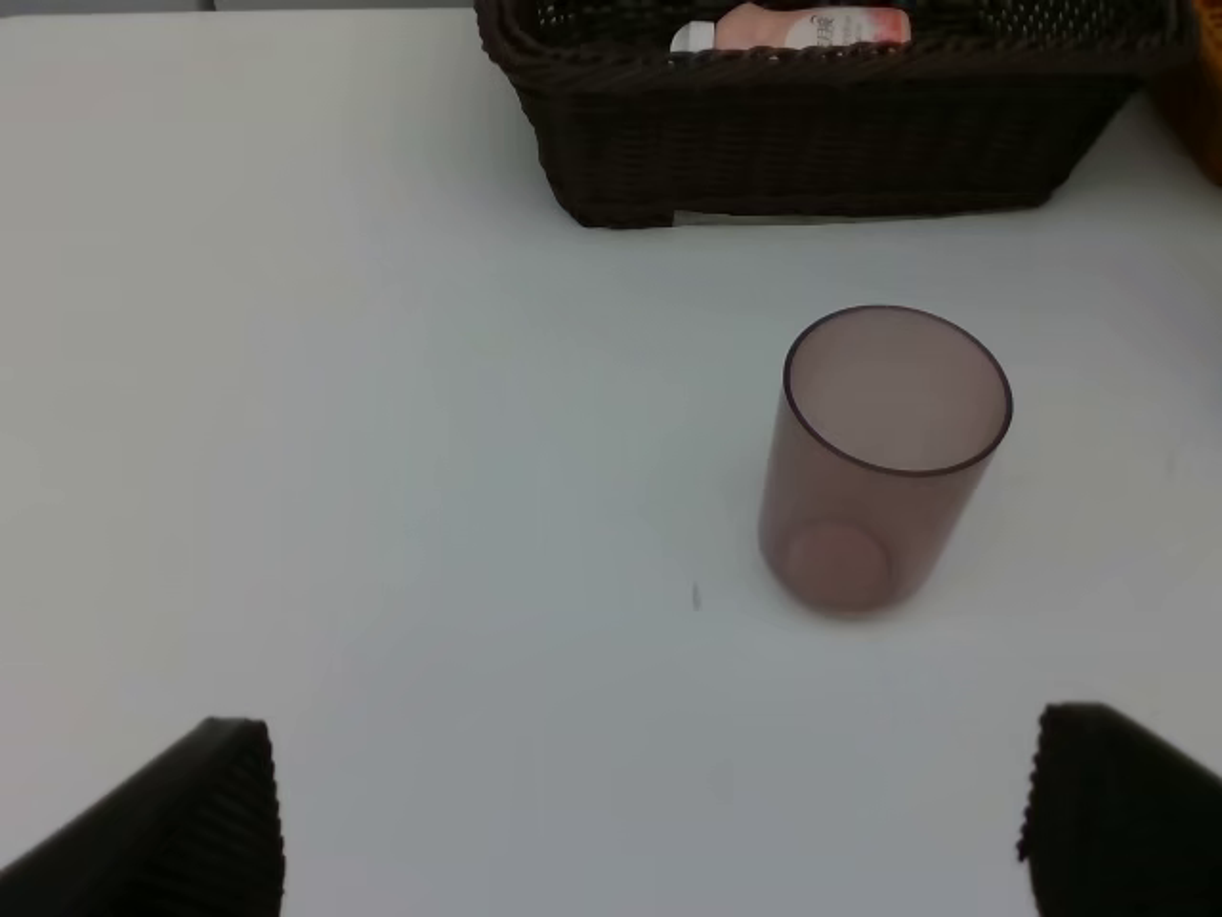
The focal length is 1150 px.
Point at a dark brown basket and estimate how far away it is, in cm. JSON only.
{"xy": [978, 115], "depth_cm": 48.7}
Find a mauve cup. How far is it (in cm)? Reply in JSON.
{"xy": [898, 402], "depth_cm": 38.8}
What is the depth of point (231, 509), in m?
0.427
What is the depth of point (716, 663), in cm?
39.7
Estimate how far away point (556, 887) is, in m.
0.349
